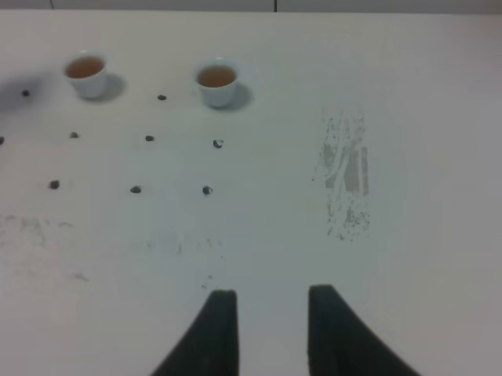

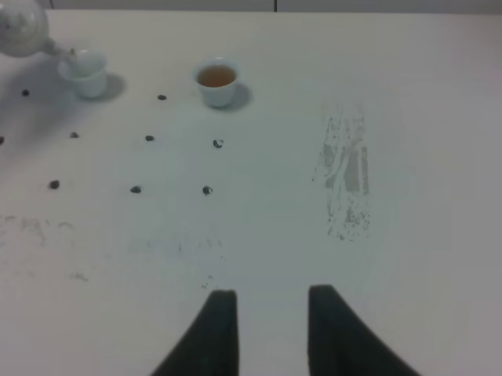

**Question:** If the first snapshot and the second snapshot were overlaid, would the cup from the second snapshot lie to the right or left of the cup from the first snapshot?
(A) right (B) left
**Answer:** A

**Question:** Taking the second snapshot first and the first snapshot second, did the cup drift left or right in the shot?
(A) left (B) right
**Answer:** A

